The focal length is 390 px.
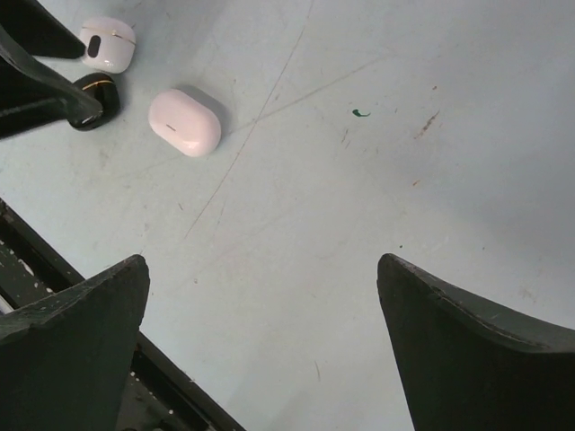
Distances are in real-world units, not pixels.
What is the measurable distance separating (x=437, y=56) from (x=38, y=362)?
11.00 inches

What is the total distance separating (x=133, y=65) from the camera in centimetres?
33.5

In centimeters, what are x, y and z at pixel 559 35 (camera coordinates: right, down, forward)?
(16.6, -11.1, 24.6)

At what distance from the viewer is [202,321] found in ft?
1.03

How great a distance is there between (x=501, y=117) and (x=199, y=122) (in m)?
0.21

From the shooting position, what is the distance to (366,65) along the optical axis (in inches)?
10.98

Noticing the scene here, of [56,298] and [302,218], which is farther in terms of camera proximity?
[302,218]

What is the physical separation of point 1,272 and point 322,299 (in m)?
0.33

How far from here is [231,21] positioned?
30.8 centimetres

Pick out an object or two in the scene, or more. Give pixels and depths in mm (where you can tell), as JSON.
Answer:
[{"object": "oblong case", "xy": [186, 122], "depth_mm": 298}, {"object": "black case", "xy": [95, 96]}, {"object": "rounded case", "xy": [107, 43], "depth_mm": 316}]

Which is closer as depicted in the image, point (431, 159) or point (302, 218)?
point (431, 159)

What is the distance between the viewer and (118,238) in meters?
0.34

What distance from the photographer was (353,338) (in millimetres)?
280

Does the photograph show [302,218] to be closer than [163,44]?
Yes

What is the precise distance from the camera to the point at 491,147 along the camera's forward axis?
0.841 feet

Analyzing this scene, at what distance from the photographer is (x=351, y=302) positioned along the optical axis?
11.05 inches

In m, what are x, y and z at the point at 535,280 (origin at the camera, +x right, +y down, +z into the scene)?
(0.154, 0.041, 0.249)

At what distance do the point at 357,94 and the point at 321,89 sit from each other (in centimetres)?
2.7
